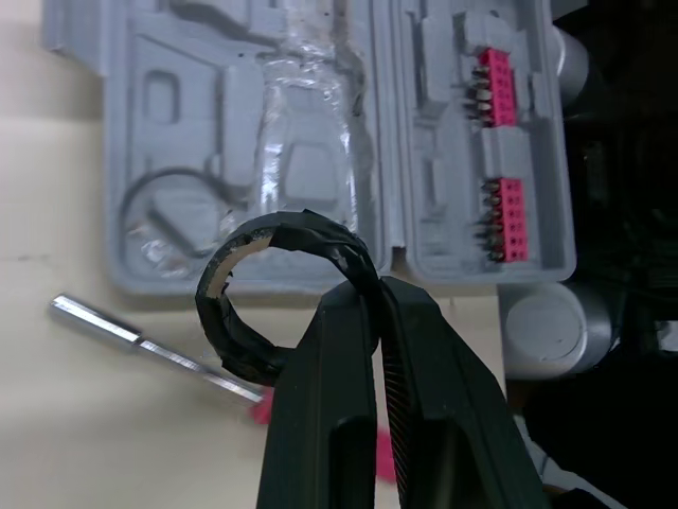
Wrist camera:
From the viewpoint of this photo, the black tape roll located at column 216, row 318 is 89 mm away.
The surface at column 355, row 185 and the black tape roll located at column 216, row 318 sit about 118 mm from each other.
distance from the surface at column 131, row 255 to the surface at column 297, row 67 is roughly 108 mm
The camera sees the surface at column 355, row 185 at a depth of 192 mm.
When the surface at column 131, row 255 and the surface at column 297, row 67 are compared by distance to the camera, the closer is the surface at column 131, row 255.
The actual distance between the surface at column 36, row 313 and the surface at column 160, row 336 is close to 44 mm.
